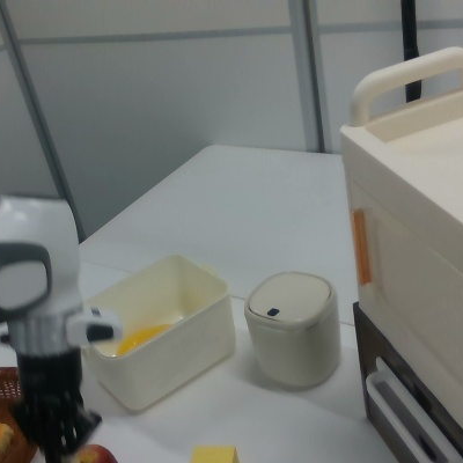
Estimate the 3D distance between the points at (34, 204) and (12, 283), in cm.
9.4
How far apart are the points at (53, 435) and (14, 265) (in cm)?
24.5
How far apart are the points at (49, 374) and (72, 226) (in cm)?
17.1
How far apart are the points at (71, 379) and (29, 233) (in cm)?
18.6
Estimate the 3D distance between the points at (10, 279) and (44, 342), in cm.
10.9
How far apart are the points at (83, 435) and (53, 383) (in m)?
0.072
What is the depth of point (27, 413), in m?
0.873
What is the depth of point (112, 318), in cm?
82.1
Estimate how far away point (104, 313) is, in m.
0.835
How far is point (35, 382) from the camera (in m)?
0.804
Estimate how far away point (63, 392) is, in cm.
81.3
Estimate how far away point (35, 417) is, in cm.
84.5
